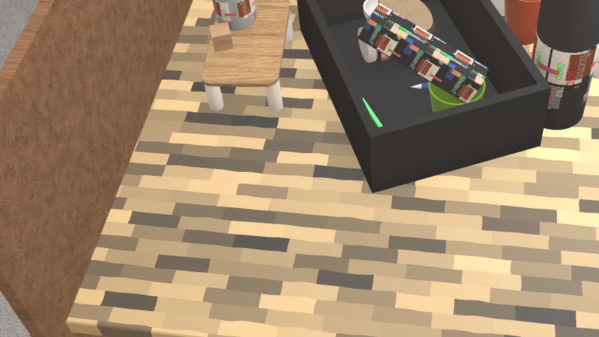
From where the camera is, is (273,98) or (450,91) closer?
(450,91)

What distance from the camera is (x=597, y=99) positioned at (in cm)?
129.1

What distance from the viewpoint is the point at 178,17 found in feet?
5.192

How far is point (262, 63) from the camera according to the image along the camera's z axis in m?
1.308

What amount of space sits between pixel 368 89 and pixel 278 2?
0.215m

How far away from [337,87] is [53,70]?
40.8cm

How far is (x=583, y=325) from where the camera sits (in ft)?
3.452

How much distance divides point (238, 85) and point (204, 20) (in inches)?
10.24

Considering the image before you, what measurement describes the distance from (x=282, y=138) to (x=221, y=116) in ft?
0.365

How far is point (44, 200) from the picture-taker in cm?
111.8

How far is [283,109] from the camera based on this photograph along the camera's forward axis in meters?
1.338

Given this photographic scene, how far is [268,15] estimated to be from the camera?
137.9 cm

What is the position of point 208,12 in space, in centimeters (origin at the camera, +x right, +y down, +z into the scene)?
(-16.3, -27.8, 150.9)

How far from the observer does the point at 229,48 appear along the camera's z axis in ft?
4.378

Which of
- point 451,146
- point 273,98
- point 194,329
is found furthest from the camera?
point 273,98

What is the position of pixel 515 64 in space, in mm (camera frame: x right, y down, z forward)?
(310, -150, 1218)

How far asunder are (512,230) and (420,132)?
0.600 feet

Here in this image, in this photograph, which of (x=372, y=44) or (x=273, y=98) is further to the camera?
(x=273, y=98)

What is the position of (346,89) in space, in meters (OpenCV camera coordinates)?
(0.067, -0.111, 1.194)

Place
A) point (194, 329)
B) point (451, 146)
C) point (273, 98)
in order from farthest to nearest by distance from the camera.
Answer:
point (273, 98), point (451, 146), point (194, 329)

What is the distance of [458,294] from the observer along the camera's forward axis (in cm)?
109.6

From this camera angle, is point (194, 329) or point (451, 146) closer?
point (194, 329)

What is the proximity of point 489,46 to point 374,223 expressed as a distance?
0.343m
